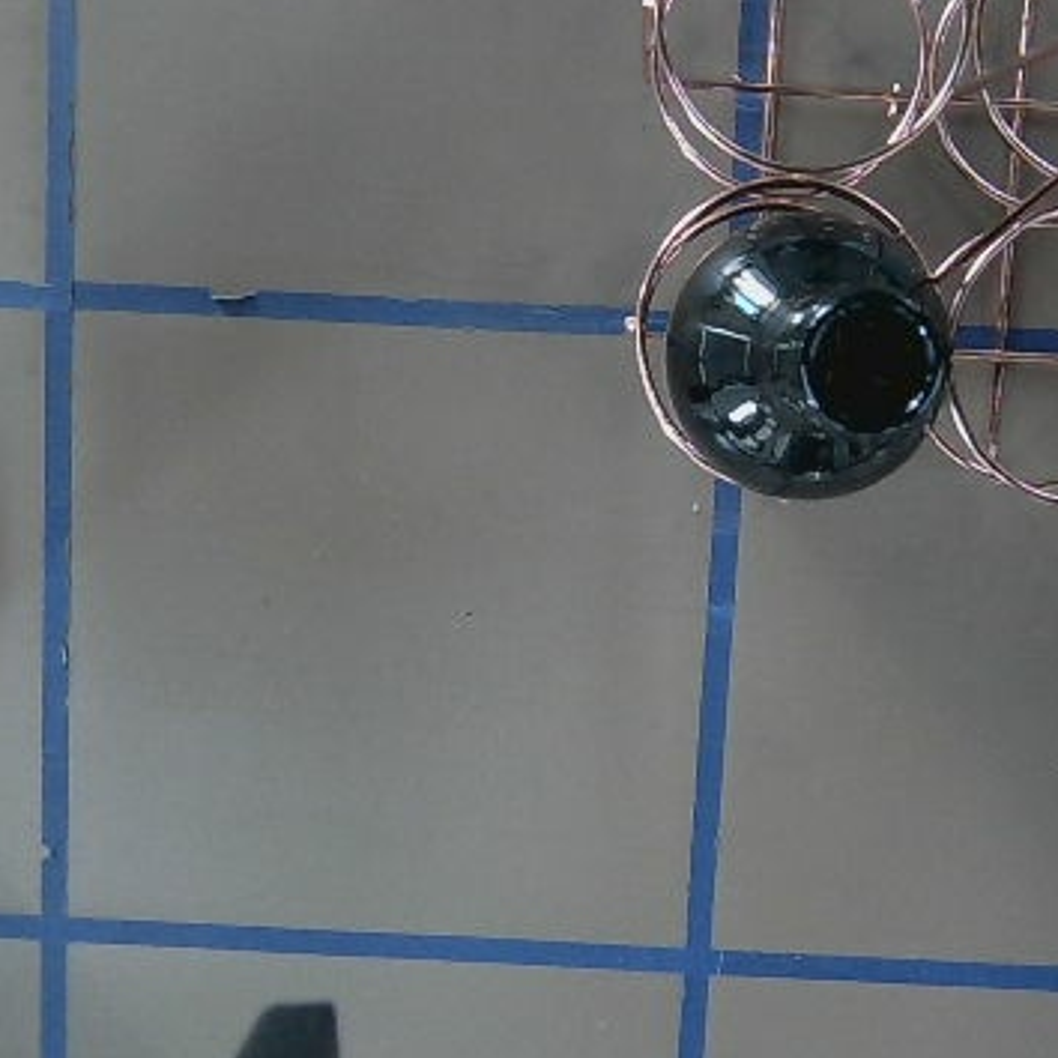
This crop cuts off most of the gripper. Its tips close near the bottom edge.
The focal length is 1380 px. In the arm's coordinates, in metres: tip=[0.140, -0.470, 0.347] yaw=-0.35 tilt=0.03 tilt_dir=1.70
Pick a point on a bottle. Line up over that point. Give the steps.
Bottle: at (805, 351)
Going straight down, the gripper lands at: (699, 609)
Error right in the image ≈ 0.016 m
Error up in the image ≈ 0.082 m
Image right, in the arm's axes = (cos(yaw), sin(yaw)) = (cos(-0.35), sin(-0.35)) = (0.939, -0.343)
Image up, in the arm's axes = (-sin(yaw), cos(yaw)) = (0.343, 0.939)
Move = error right * image right + error up * image up = 0.016 * (0.939, -0.343) + 0.082 * (0.343, 0.939) = (0.043, 0.072) m
Target = tip + move = (0.140, -0.470) + (0.043, 0.072) = (0.183, -0.398) m
Distance to move = sqrt(0.043^2 + 0.072^2) = 0.084 m
Lined up before the move (within 0.02 m)? 0.084 >= 0.02, so no
